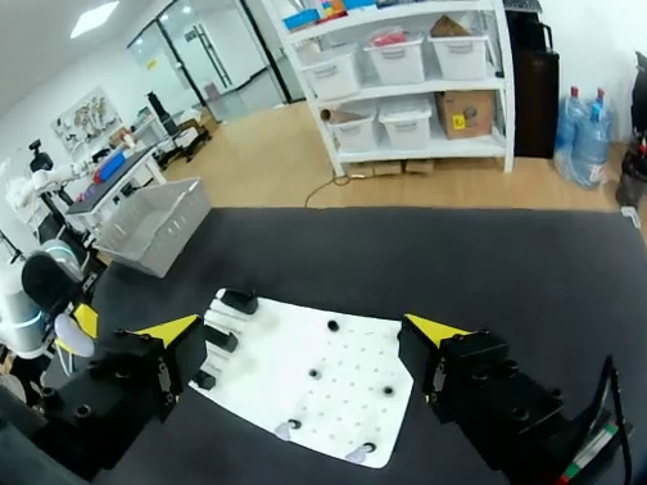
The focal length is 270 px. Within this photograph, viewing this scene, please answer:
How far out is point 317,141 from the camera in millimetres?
2316

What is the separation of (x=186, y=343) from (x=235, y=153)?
306.7cm

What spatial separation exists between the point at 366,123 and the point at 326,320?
142.1 cm

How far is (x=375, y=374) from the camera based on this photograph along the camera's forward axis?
0.823 feet

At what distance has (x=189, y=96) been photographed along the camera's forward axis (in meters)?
3.758

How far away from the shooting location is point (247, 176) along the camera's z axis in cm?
232.5

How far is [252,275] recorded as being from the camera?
16.18 inches

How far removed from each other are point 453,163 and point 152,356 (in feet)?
5.958

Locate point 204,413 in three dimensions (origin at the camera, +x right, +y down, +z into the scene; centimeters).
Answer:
(-14.6, 22.1, 27.0)

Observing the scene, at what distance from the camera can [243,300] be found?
337 millimetres

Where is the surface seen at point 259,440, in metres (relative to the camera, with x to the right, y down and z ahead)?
(-0.066, 0.220, 0.234)

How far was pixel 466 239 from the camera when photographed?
32.3cm

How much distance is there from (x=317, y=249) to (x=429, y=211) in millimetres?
175

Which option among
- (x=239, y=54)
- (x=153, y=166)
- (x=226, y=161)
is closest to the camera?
(x=153, y=166)

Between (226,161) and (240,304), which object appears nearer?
(240,304)

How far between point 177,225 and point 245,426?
16.37 inches

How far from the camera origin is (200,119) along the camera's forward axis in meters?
3.560

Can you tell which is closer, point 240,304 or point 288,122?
point 240,304

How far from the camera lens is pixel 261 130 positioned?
3020 mm

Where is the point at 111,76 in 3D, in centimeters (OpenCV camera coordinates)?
(-361.4, -278.3, 288.5)

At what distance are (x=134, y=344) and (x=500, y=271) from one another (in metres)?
0.342

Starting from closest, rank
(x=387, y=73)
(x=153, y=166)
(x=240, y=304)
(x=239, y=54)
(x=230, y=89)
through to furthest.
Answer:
1. (x=240, y=304)
2. (x=387, y=73)
3. (x=153, y=166)
4. (x=239, y=54)
5. (x=230, y=89)

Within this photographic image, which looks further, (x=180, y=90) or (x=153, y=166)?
(x=180, y=90)
